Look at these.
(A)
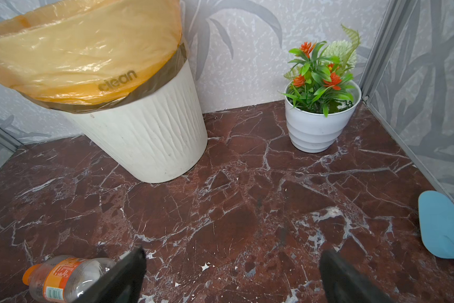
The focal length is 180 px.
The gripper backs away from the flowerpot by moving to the left.
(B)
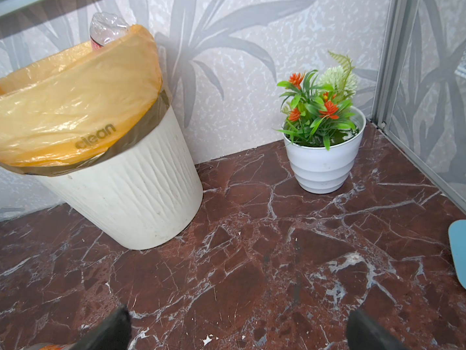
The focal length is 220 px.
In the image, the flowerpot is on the right.
